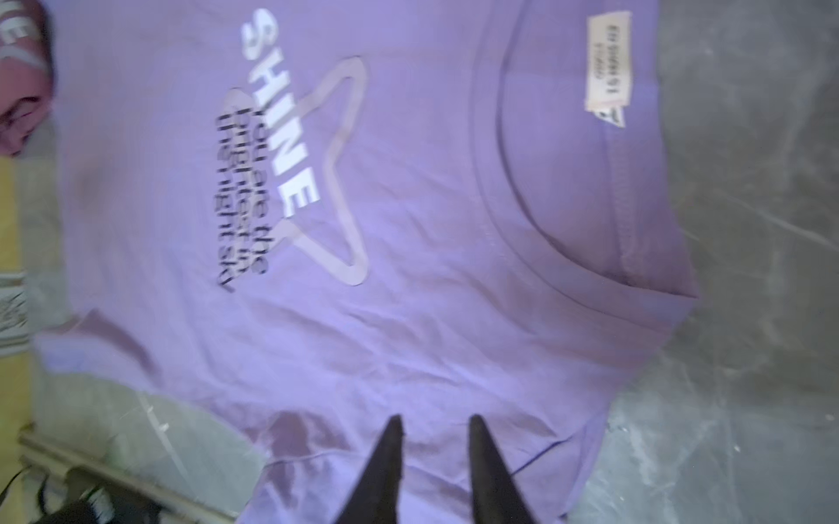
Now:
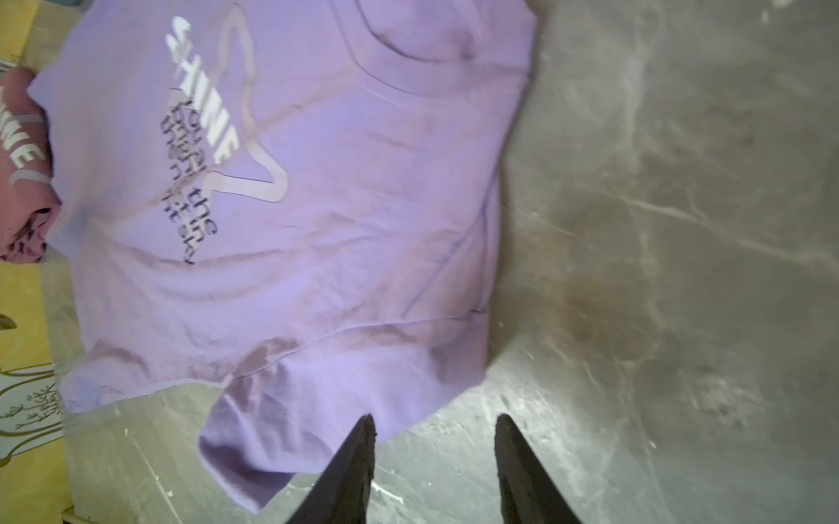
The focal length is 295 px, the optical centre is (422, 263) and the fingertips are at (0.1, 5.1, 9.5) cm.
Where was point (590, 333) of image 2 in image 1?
[695, 338]
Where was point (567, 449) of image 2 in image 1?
[644, 441]
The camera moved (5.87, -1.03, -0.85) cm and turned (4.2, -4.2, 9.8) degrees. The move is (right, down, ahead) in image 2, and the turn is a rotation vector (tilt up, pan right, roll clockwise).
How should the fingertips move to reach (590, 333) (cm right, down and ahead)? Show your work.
In image 1: (695, 338)
Lens distortion: small
With the camera's turn undone = (695, 338) rotated by (-4.2, 4.2, -9.8) degrees = (755, 314)
Disparity in x = 755 - 590 = 165 px
Pixels from centre = 755 - 422 = 333 px
Depth = (focal length * move right - pixels from centre * move ahead) / disparity = (295 * 5.87 - 333 * (-0.85)) / 165 = (1731.65 - (-283.05)) / 165 = 2014.7 / 165 = 12.2 cm
Right of the camera: about 7.0 cm
Down from the camera: about 2.7 cm
From the fingertips = (right, down, depth) - fingertips = (7.0, 2.7, 12.2) - (0.1, 5.1, 9.5) = (6.9, -2.4, 2.7) cm
Would closing now pinch that exact spot? no
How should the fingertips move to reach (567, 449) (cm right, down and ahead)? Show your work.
In image 1: (644, 441)
Lens distortion: small
With the camera's turn undone = (644, 441) rotated by (-4.2, 4.2, -9.8) degrees = (724, 437)
Disparity in x = 724 - 567 = 157 px
Pixels from centre = 724 - 422 = 302 px
Depth = (focal length * move right - pixels from centre * move ahead) / disparity = (295 * 5.87 - 302 * (-0.85)) / 157 = (1731.65 - (-256.7)) / 157 = 1988.35 / 157 = 12.7 cm
Right of the camera: about 6.3 cm
Down from the camera: about 7.5 cm
From the fingertips = (right, down, depth) - fingertips = (6.3, 7.5, 12.7) - (0.1, 5.1, 9.5) = (6.2, 2.4, 3.2) cm
Would closing now pinch that exact spot? no
